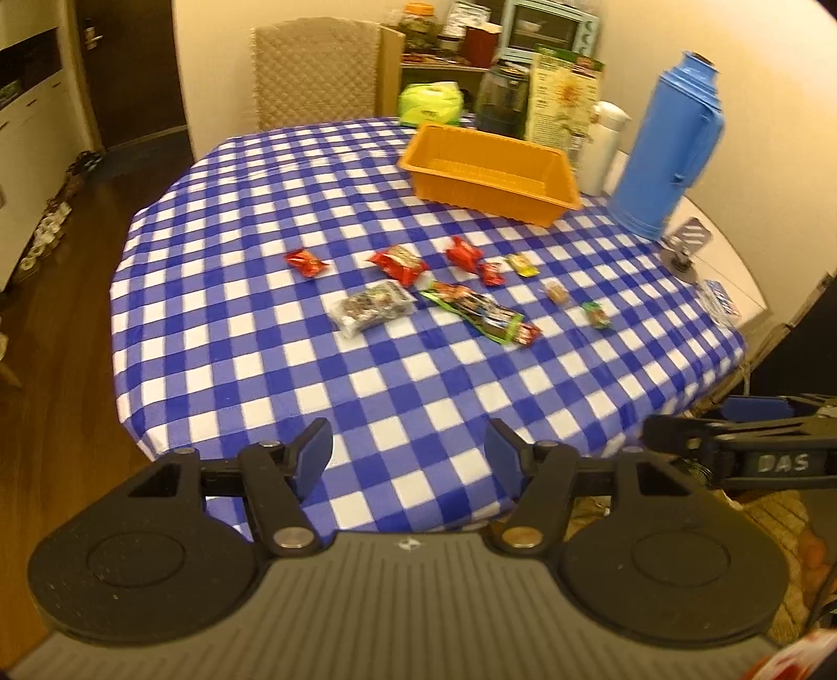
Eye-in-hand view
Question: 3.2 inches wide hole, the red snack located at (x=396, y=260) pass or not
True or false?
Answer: True

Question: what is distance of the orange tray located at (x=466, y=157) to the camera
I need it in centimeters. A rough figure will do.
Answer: That's 66 centimeters.

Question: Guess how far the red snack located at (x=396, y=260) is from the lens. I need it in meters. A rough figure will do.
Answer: Around 0.44 meters.

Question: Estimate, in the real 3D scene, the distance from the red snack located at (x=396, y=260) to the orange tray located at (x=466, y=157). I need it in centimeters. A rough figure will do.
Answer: 35 centimeters or so.

